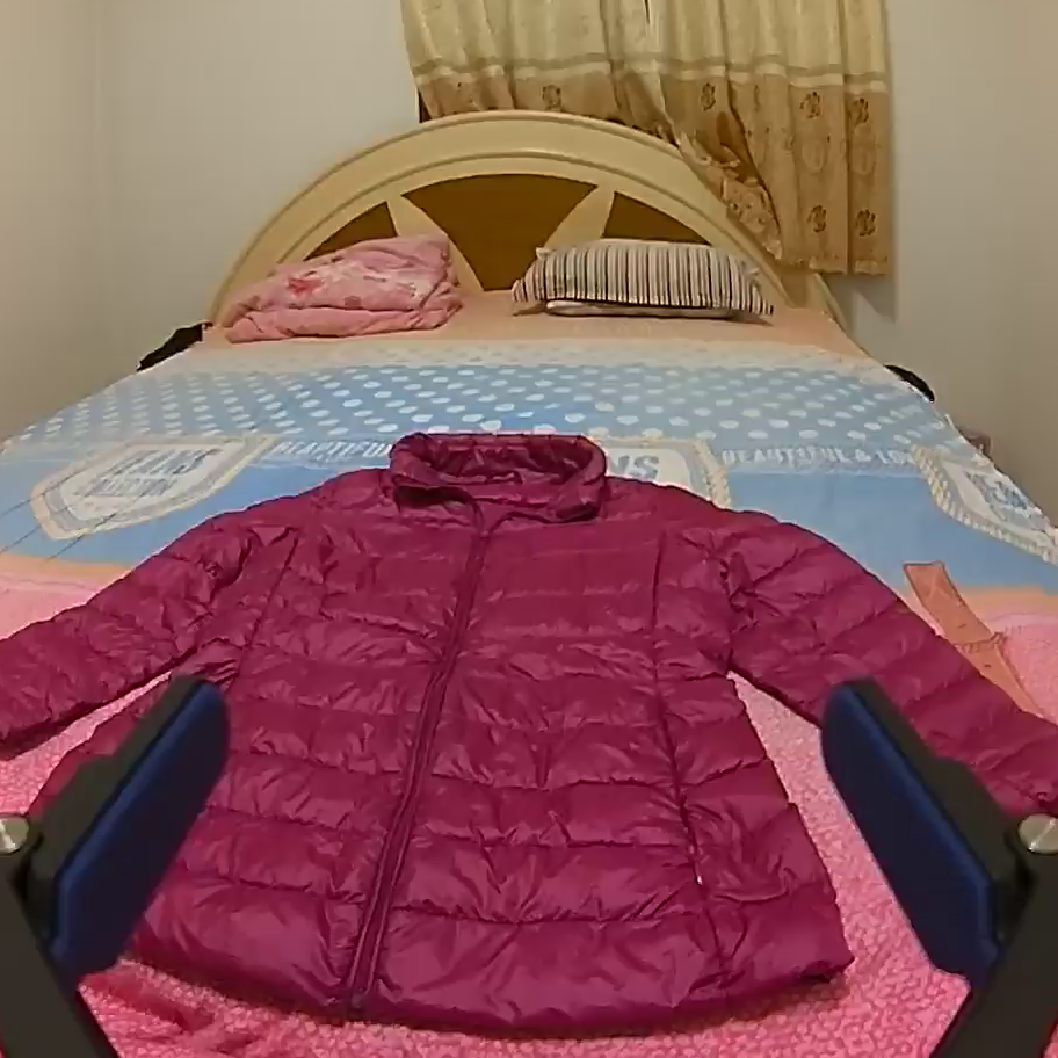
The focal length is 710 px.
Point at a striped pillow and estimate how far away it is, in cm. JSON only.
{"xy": [639, 276], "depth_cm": 167.7}
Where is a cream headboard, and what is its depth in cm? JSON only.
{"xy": [511, 182], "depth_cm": 191.8}
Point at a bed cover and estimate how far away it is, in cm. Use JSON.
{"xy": [781, 418], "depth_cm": 99.3}
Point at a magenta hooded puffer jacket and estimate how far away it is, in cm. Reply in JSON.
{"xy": [497, 795], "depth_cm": 36.5}
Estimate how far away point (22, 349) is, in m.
1.826
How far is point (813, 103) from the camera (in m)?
1.666
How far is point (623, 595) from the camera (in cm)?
53.8
